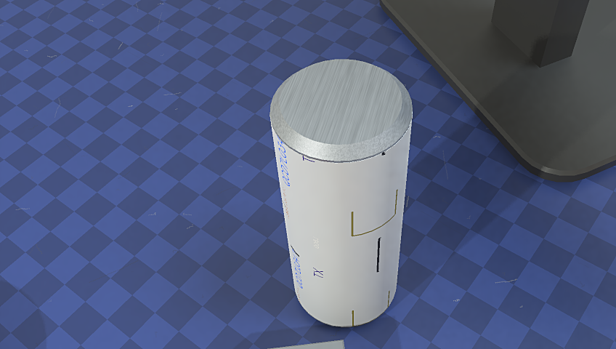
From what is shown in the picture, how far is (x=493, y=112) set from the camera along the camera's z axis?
404mm

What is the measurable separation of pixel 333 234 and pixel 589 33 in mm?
285

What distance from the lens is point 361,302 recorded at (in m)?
0.307

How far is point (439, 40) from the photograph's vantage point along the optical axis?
0.450 meters

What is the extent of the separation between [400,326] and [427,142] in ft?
0.413

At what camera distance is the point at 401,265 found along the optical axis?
1.148 ft

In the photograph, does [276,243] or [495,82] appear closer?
[276,243]

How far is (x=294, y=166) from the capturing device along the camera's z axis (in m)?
0.240

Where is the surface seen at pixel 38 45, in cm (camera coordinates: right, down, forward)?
(-20.1, -9.6, 48.8)

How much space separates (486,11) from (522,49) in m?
0.047

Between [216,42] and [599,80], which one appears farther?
[216,42]

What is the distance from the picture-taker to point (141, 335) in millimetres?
332

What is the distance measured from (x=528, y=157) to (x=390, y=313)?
12.7cm

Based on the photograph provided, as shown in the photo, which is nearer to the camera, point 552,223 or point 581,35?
point 552,223

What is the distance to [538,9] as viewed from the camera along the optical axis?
40.7 centimetres

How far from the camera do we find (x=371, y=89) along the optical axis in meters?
0.243

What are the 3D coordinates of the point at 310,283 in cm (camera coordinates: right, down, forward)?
(0.1, 5.0, 30.2)

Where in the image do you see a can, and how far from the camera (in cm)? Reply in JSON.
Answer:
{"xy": [343, 185], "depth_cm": 23.8}
